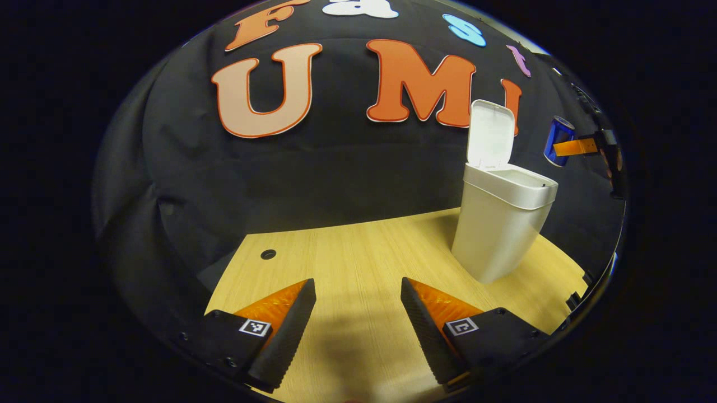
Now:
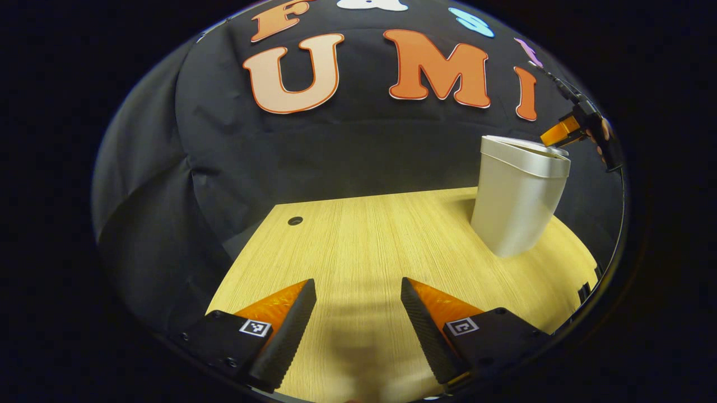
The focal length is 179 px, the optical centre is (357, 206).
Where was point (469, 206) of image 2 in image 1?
[450, 235]
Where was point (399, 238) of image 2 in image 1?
[380, 273]
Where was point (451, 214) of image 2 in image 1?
[431, 243]
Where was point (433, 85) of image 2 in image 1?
[415, 104]
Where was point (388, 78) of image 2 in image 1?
[367, 97]
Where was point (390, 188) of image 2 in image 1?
[365, 216]
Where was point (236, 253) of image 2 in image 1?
[212, 285]
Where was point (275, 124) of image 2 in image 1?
[241, 149]
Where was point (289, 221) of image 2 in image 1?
[262, 255]
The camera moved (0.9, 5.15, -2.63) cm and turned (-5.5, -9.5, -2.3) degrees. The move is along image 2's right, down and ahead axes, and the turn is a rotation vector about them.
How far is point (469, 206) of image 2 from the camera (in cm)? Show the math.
In image 1: (450, 235)
Lens distortion: too large to triangulate
Depth by eye ≈ 46.8 cm
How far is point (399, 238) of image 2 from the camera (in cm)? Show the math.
In image 1: (380, 273)
Lens distortion: too large to triangulate
Depth by eye ≈ 39.2 cm
